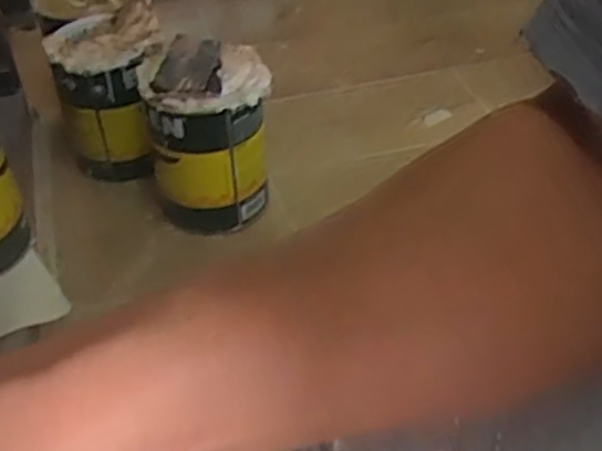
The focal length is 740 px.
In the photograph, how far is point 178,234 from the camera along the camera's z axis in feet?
3.420

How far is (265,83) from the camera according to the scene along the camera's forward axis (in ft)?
3.089

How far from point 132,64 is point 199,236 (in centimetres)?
25.3

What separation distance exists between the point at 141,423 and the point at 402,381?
8.7 centimetres

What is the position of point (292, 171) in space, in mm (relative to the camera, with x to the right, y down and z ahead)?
(-13, -82, 1125)

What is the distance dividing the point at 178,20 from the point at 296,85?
0.395 metres

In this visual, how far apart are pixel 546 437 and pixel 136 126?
0.924 m

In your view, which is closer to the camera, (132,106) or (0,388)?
(0,388)

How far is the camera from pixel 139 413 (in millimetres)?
195

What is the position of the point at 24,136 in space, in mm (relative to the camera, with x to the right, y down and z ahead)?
(-469, -151, 1234)

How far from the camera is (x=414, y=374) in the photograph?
0.794 ft

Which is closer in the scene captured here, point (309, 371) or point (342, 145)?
point (309, 371)

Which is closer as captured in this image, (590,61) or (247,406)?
(247,406)

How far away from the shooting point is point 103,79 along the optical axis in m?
0.987

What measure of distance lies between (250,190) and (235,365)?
83.2 cm

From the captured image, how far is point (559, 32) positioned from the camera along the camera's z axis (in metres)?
0.276

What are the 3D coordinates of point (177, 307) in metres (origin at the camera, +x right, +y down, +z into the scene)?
(-0.034, 0.023, 0.204)

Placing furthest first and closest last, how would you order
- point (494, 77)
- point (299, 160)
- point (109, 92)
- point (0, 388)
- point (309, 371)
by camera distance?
point (494, 77), point (299, 160), point (109, 92), point (309, 371), point (0, 388)

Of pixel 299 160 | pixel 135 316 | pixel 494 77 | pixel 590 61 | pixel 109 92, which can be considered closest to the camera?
pixel 135 316

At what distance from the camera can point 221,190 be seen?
1007 millimetres

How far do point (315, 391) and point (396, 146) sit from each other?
0.996 metres

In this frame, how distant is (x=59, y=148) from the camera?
47.05 inches

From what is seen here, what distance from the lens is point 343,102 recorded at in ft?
4.006
